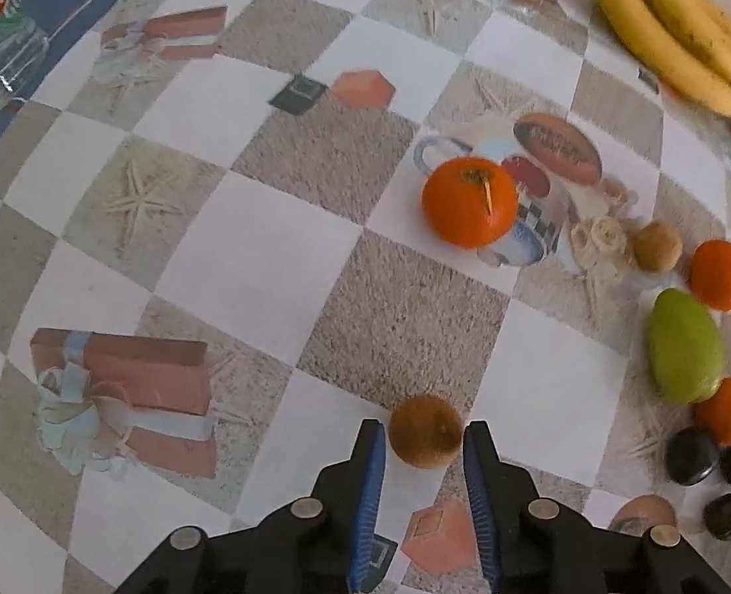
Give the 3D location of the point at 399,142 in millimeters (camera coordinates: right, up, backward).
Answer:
(14, 71, -175)

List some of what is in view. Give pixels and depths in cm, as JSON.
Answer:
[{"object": "small brown fruit", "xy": [426, 432], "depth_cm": 12.8}]

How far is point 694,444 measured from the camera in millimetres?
129

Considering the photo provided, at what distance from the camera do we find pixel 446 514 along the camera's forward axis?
133 millimetres

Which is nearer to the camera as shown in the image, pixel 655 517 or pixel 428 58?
pixel 655 517

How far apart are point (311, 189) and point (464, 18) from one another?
0.510 ft

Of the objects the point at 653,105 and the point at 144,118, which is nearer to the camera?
the point at 144,118

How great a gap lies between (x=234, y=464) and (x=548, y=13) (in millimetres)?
331

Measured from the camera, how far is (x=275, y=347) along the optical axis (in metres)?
0.146

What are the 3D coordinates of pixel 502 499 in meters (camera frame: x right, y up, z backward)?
(0.030, -0.045, -0.079)

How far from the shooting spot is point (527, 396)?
148 mm

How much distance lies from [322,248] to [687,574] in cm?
15.4

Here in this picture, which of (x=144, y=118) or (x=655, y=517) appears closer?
(x=655, y=517)

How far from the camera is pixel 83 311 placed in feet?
0.469

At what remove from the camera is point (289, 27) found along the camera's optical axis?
7.47 inches

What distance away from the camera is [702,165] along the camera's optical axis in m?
0.194

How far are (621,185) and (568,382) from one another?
116 mm

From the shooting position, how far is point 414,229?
164 millimetres
